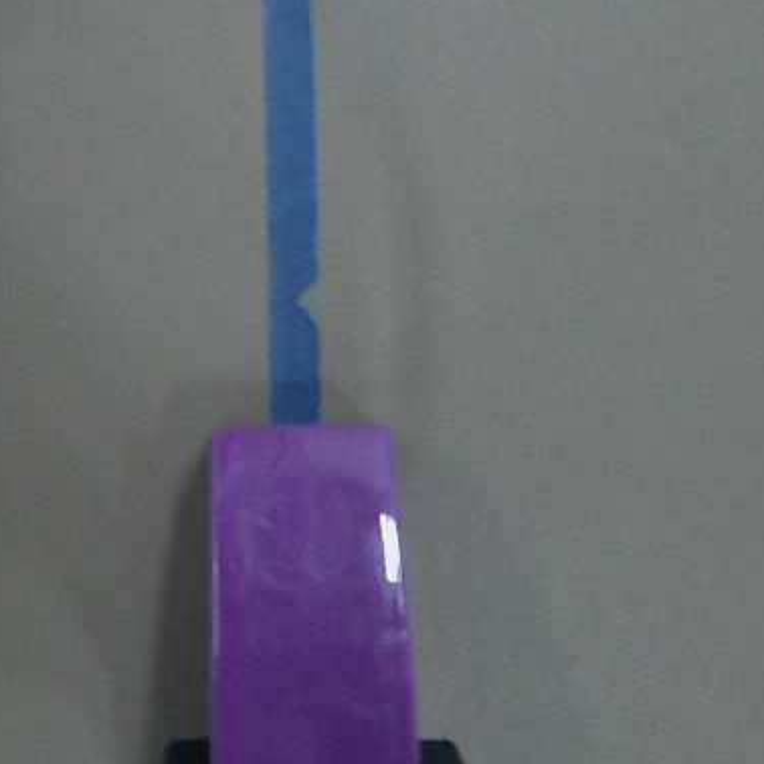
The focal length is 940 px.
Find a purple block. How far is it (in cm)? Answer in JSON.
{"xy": [314, 686], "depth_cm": 14.4}
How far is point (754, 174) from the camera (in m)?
0.19
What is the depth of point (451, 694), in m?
0.18
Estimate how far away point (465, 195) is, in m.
0.18
